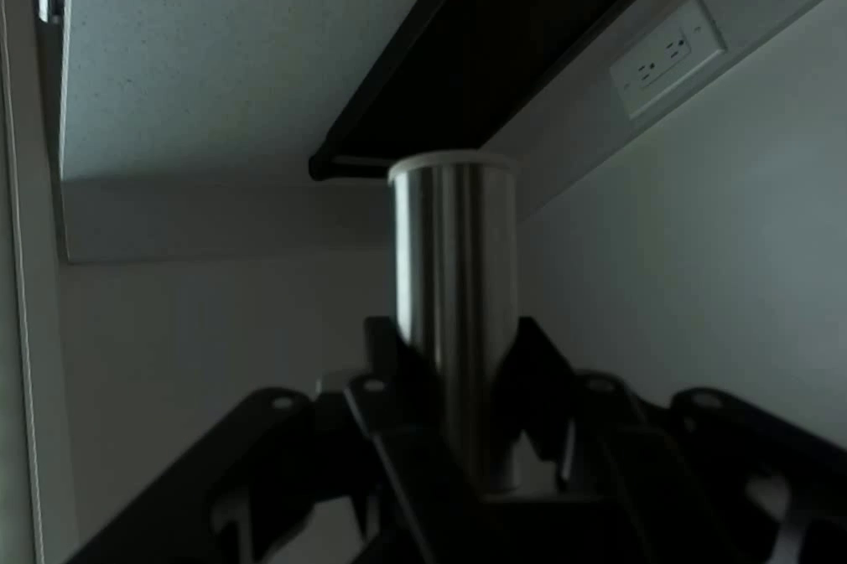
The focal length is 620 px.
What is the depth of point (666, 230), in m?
0.736
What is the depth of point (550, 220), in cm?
88.4
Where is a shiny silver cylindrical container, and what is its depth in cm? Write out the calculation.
Location: (454, 231)
Opposite edges: (398, 326), (519, 321)
Size in the image = √((519 − 398)² + (326 − 321)²) = 121 px
True size ≈ 2.9 cm
Distance = focal length × true size / size in the image = 620 × 2.9 / 121 = 14.9 cm
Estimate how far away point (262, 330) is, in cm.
80.9
